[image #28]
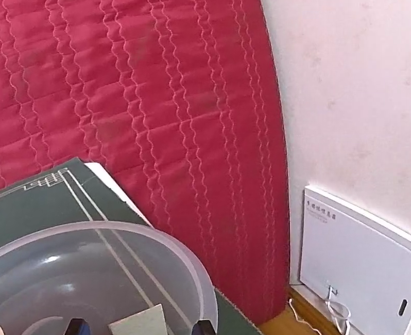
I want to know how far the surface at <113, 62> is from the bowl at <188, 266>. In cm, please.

49.3 centimeters

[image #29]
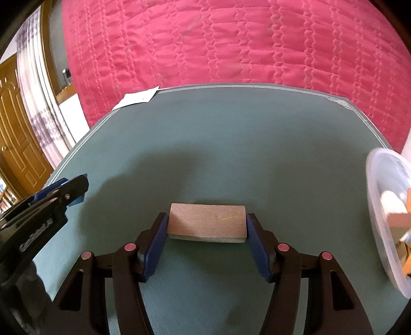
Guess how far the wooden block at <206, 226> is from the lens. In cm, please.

11.1 centimeters

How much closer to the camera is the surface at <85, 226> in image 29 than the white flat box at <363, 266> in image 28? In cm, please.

54.3 centimeters

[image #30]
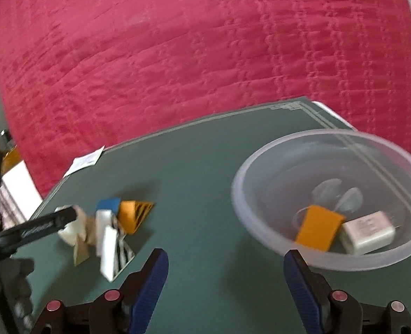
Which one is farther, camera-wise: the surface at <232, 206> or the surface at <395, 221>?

the surface at <232, 206>

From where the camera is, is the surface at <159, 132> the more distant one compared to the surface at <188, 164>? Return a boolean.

true

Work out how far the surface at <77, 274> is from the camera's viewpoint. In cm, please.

21.7 centimeters

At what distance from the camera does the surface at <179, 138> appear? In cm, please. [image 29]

23.7 centimeters

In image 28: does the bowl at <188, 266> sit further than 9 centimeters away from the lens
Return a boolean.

true

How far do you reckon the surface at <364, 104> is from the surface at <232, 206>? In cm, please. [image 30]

60.3 centimeters

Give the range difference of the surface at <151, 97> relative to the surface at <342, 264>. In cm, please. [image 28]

-13.0 centimeters

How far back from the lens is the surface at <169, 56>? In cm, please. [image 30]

55.5 centimeters

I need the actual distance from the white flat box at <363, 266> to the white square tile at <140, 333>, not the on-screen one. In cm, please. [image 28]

70.4 centimeters

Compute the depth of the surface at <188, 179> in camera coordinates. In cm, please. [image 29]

17.7 centimeters

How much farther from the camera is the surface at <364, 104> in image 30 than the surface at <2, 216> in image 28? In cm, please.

14.2 centimeters

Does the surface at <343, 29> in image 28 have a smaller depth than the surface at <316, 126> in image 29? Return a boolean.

false

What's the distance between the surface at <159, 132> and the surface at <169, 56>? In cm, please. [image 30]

22.7 centimeters

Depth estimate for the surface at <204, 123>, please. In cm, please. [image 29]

25.7 centimeters

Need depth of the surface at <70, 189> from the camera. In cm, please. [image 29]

10.3 centimeters

